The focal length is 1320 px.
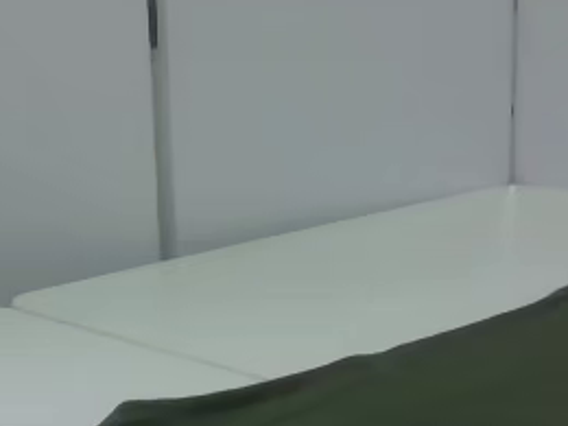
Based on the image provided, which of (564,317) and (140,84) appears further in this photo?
(140,84)

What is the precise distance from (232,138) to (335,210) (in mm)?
142

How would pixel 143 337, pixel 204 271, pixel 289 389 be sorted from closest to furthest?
pixel 289 389, pixel 143 337, pixel 204 271

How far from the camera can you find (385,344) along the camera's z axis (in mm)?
806

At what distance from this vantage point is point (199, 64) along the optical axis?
1096 millimetres

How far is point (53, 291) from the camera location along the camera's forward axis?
38.91 inches

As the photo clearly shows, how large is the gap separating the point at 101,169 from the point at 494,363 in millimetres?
412

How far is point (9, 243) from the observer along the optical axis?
3.283 ft

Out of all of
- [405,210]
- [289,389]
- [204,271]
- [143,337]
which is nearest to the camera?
[289,389]

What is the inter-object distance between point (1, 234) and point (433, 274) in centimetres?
32.7

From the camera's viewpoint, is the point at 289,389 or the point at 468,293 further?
the point at 468,293

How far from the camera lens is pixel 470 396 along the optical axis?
2.277 ft

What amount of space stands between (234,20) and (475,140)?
32.1cm

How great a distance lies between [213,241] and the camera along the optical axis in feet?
3.721

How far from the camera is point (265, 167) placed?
3.805 ft

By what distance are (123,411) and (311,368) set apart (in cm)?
13.8

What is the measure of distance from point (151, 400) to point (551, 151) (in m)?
0.738

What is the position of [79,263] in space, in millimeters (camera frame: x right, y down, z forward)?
(-163, 40, 1046)

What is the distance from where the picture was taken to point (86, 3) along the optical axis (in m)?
1.016

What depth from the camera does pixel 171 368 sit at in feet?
2.513

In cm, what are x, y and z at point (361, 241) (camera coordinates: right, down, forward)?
(6.5, 2.4, 113.2)

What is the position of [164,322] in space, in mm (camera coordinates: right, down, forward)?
(-78, 73, 874)

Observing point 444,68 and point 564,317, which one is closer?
point 564,317
